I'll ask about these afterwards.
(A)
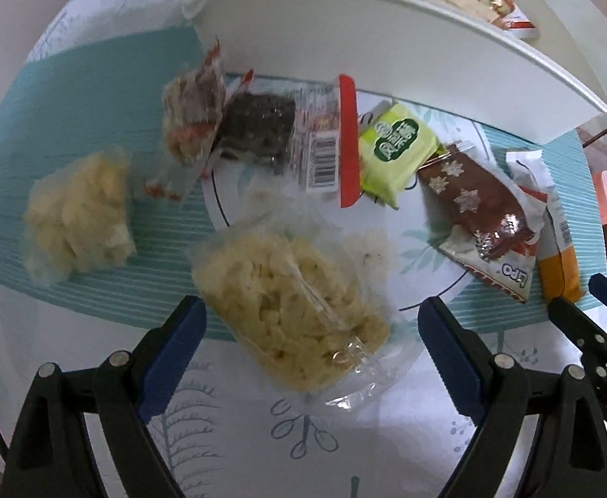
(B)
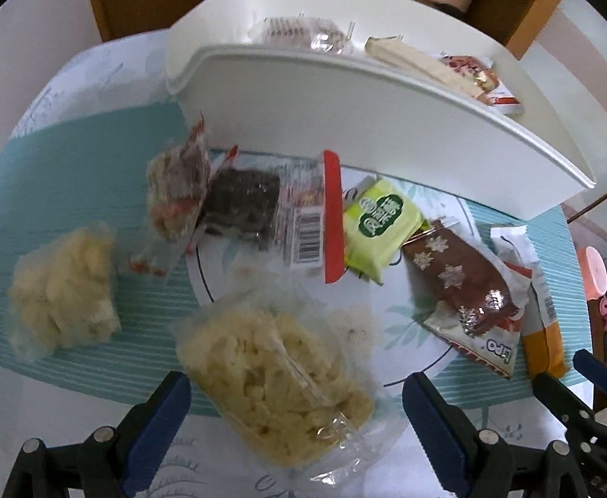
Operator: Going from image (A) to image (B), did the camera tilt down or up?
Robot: up
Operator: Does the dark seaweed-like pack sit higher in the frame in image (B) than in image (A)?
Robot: no
